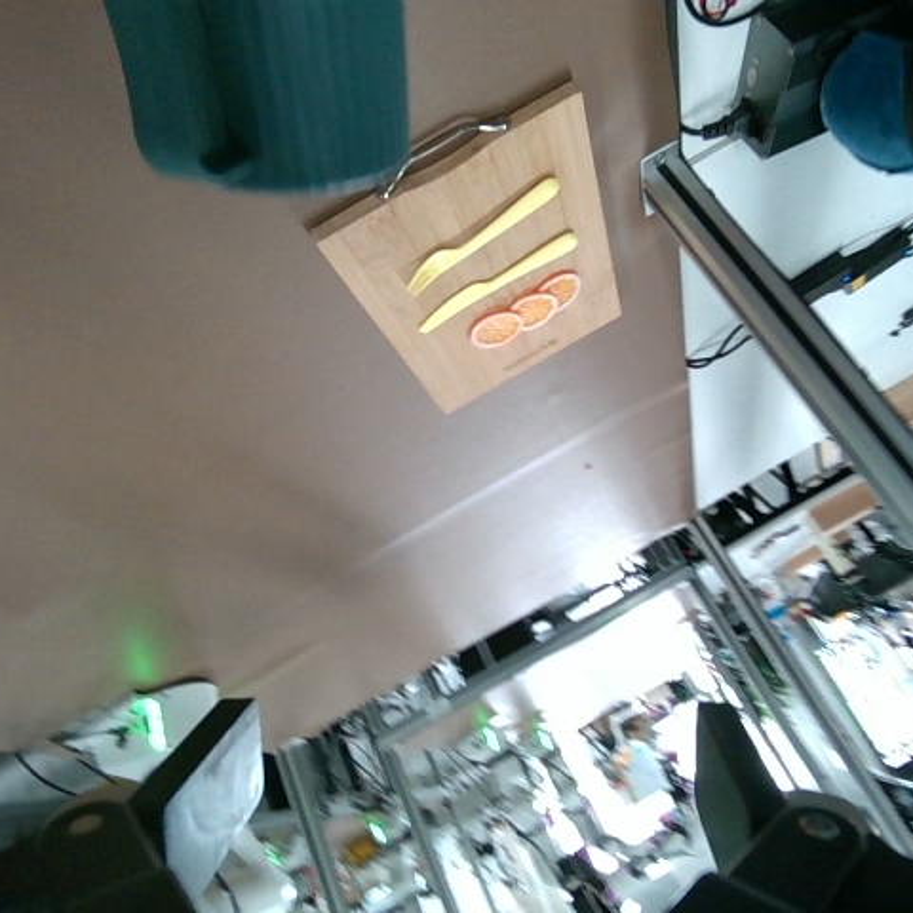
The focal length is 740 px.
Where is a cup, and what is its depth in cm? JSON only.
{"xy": [261, 86], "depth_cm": 21.2}
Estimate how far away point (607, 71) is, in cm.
58.5
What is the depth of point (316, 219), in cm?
57.3
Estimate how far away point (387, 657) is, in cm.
160.0
